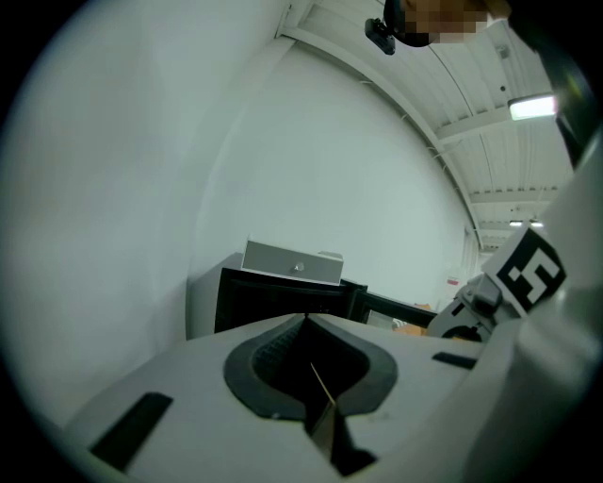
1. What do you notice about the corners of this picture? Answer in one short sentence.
The corners are dark because the wide-angle lens gives a rounded view.
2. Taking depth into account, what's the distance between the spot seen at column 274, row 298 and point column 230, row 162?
59.8 cm
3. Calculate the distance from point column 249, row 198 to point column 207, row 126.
39.8 cm
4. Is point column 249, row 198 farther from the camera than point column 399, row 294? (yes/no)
no
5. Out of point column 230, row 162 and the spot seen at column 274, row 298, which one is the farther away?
point column 230, row 162
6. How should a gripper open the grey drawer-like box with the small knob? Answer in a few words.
Grip the knob and pull gently.
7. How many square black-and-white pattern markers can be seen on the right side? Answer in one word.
One
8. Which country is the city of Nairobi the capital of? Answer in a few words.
It's the capital of Kenya.
